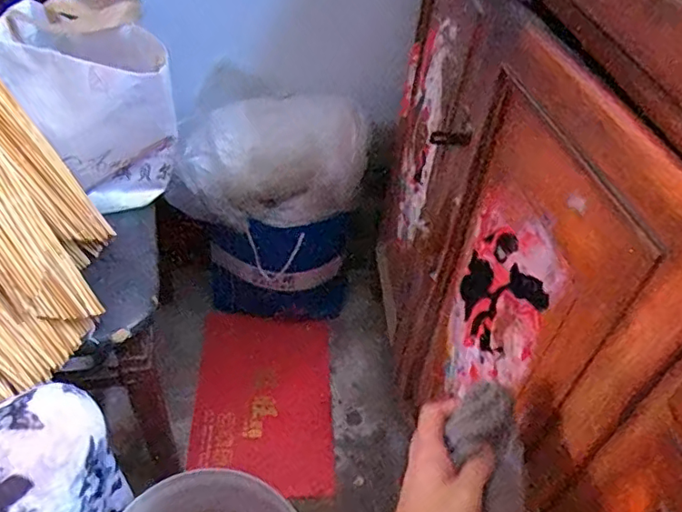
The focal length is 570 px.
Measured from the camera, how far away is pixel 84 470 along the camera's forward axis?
468mm

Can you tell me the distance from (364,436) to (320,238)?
36.3 cm

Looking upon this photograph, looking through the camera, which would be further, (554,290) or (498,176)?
(498,176)

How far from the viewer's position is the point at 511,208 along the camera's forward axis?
0.539 meters

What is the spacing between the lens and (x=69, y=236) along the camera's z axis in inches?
26.52

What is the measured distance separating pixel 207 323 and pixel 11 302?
0.480 metres

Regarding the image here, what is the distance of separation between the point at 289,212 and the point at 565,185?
0.562 meters

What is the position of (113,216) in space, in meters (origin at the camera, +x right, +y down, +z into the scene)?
(-0.314, -0.054, 0.781)

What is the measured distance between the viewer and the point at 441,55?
733 mm

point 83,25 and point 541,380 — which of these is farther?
point 83,25

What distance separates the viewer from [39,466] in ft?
1.438

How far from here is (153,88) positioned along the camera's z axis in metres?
0.675

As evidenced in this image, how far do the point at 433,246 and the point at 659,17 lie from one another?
0.393 meters

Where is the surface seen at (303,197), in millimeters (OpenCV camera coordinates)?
(-62, -95, 944)

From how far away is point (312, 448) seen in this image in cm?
99.8

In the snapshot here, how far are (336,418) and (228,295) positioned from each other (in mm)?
304

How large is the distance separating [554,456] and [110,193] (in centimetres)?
62.4

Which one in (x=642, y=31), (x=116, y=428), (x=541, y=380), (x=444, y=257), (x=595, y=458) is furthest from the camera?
(x=116, y=428)

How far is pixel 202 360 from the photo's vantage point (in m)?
1.024

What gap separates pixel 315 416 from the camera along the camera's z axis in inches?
40.76

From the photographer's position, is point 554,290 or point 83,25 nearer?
point 554,290

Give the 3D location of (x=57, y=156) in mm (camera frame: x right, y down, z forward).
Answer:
(-326, -114, 652)

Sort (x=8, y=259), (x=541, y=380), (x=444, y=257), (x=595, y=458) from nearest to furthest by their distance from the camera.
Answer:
(x=595, y=458)
(x=541, y=380)
(x=8, y=259)
(x=444, y=257)
